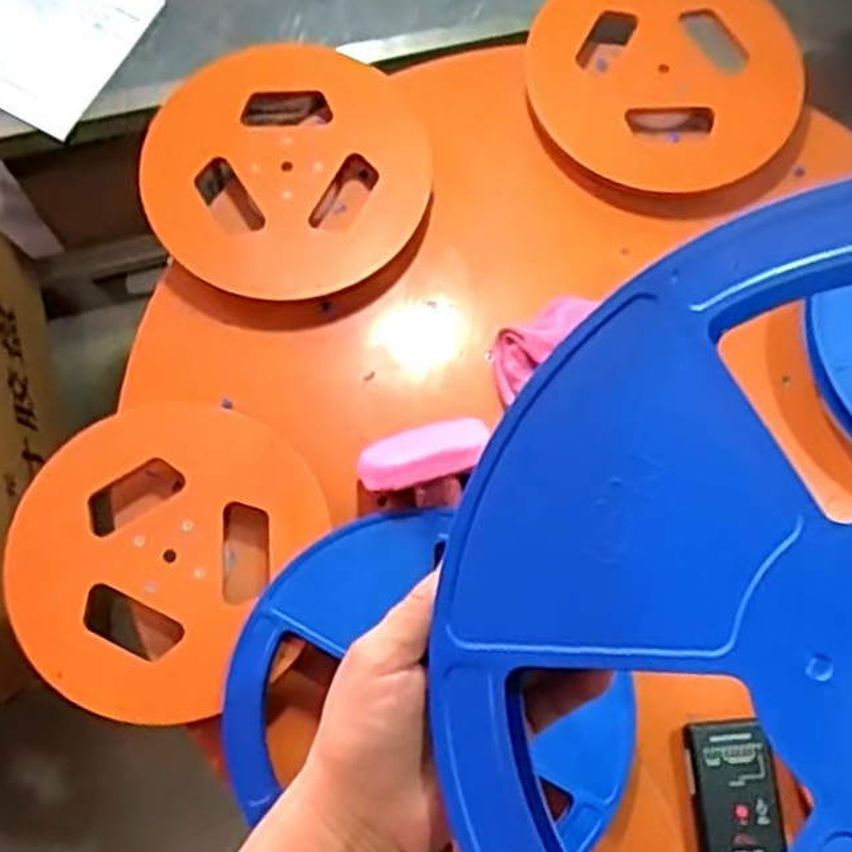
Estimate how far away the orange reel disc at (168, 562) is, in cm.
81.6
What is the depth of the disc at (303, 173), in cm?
90.7
